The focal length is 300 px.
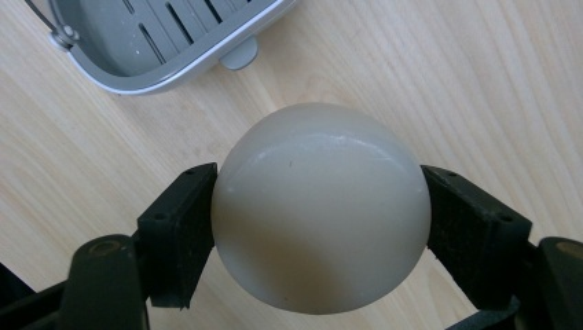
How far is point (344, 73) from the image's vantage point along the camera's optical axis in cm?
18.3

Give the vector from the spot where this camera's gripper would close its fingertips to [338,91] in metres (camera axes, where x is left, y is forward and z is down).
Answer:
(-0.021, 0.074, -0.055)

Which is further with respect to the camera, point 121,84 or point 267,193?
point 121,84

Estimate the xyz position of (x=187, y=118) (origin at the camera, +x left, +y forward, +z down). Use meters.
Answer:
(0.065, 0.188, -0.030)

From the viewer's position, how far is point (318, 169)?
7.2 centimetres

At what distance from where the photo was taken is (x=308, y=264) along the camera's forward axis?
0.079 meters

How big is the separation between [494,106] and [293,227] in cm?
18.3

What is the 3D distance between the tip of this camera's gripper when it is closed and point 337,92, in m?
0.094

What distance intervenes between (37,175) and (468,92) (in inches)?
11.25

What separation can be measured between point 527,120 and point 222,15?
203mm

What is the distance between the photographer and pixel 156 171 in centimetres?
19.7

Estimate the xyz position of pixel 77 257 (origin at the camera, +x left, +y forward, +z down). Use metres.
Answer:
(0.044, 0.061, 0.019)

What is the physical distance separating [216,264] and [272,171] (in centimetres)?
17.3

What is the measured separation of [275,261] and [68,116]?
18.1 cm

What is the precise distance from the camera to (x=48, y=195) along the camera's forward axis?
201 millimetres

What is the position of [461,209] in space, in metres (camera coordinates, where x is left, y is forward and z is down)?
(-0.044, 0.076, 0.011)

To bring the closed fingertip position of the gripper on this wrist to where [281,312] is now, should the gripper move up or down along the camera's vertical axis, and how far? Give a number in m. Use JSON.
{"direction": "down", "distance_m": 0.108}

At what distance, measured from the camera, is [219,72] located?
7.10 inches

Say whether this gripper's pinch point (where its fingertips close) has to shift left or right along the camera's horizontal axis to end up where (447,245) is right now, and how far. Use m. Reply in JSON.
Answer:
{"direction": "right", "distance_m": 0.034}

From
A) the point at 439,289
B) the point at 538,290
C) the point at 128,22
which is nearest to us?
the point at 538,290

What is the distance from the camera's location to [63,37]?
0.434 feet

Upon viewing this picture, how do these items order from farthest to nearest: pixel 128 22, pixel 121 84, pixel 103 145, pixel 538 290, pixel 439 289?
pixel 439 289, pixel 103 145, pixel 128 22, pixel 121 84, pixel 538 290

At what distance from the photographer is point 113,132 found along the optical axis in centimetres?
18.9

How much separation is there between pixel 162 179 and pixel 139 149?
0.024 meters

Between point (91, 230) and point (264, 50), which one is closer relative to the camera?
point (264, 50)

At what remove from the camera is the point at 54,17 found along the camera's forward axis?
13.2 centimetres

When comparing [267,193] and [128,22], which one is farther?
[128,22]
